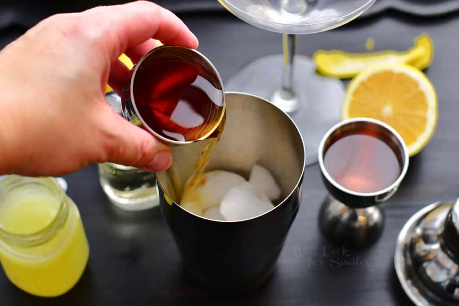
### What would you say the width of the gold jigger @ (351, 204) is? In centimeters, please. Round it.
4 cm

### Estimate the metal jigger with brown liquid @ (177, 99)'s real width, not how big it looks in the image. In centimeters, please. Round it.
4 cm

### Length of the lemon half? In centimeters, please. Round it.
5 cm

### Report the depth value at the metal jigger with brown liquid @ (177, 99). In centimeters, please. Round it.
40 cm

